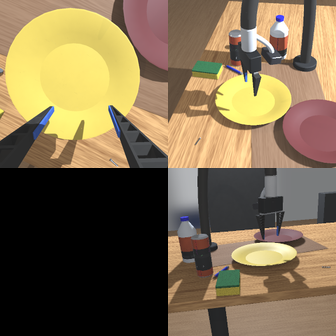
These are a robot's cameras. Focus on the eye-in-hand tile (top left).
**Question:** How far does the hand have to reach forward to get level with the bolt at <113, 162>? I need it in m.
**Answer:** 0.073 m.

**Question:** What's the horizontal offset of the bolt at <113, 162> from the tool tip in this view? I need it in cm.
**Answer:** Right 6.8 cm.

